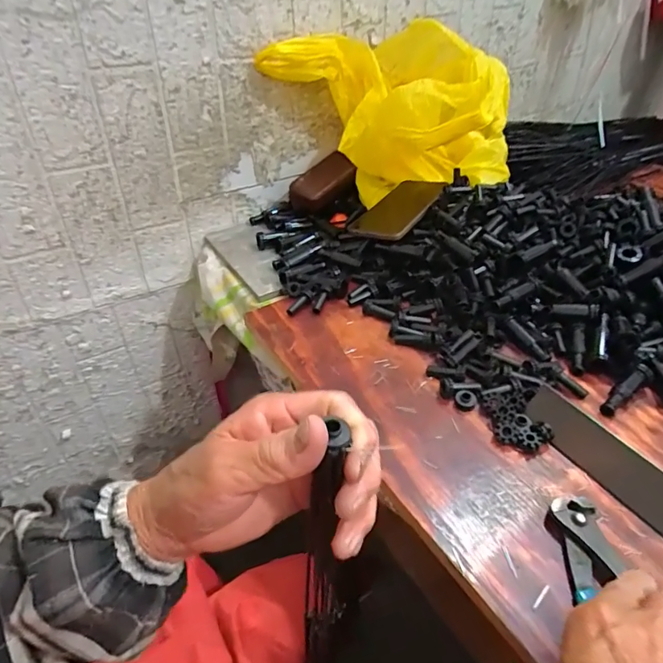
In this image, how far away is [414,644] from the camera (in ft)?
3.045

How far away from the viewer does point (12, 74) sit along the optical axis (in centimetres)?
49.9

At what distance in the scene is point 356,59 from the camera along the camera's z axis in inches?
25.11

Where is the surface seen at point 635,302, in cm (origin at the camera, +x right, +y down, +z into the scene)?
(34.1, -3.3, 51.5)

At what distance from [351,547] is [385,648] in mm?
895

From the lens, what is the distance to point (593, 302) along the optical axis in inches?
19.33

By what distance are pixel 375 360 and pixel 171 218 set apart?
0.396m

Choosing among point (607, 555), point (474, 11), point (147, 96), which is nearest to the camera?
point (607, 555)

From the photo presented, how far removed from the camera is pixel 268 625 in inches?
19.00

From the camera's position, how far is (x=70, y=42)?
1.691 ft

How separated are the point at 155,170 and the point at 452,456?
0.530 meters

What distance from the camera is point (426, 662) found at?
2.965 feet

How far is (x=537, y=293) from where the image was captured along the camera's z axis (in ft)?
1.711

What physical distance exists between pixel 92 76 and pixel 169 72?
89 mm

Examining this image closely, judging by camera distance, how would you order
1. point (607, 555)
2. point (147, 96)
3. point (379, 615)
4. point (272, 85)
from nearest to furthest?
point (607, 555) < point (147, 96) < point (272, 85) < point (379, 615)

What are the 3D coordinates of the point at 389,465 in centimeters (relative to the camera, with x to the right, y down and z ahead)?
(4.8, 11.2, 38.4)

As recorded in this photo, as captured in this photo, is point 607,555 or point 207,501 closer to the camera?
point 207,501

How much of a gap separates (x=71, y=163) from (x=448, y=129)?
45.6 cm

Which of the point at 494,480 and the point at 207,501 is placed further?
the point at 494,480

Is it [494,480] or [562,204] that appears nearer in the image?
[494,480]

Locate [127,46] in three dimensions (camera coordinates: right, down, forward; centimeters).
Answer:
(-23.9, -33.4, 53.8)

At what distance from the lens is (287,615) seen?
50.3 centimetres

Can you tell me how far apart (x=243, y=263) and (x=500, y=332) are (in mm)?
362
